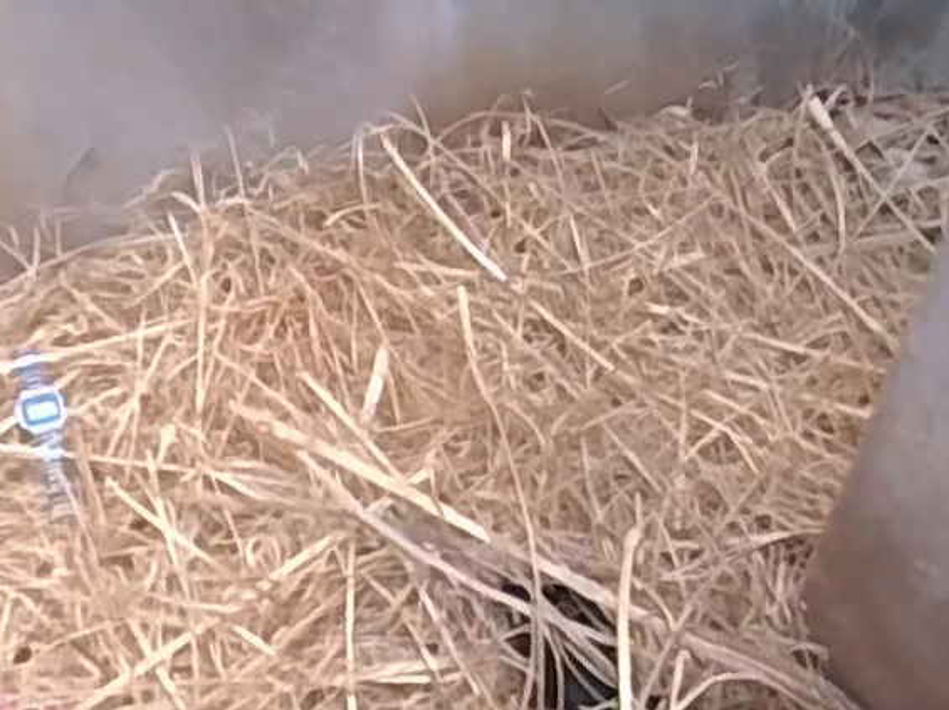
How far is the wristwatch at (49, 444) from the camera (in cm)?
84.8
